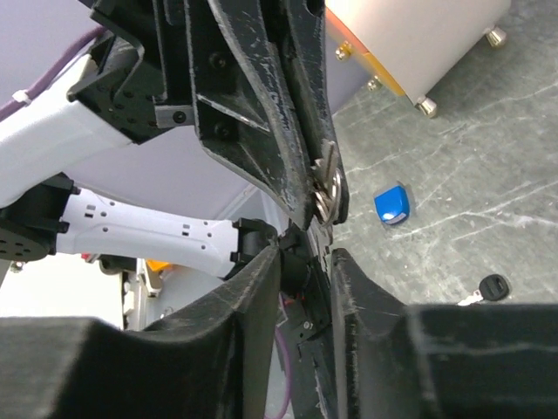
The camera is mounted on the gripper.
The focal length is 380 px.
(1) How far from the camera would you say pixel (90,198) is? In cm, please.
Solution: 45.2 cm
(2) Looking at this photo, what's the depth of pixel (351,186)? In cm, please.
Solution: 60.6 cm
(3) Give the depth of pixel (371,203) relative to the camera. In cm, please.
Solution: 55.9 cm
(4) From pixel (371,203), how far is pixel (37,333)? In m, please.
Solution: 0.548 m
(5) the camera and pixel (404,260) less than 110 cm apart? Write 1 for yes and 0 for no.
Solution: 1
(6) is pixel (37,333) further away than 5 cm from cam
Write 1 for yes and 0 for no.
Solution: 0
